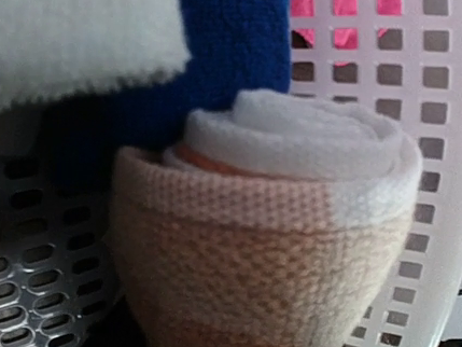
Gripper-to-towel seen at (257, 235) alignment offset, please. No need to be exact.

right: 0.01 m, up: 0.05 m

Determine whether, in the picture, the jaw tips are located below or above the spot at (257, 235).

below

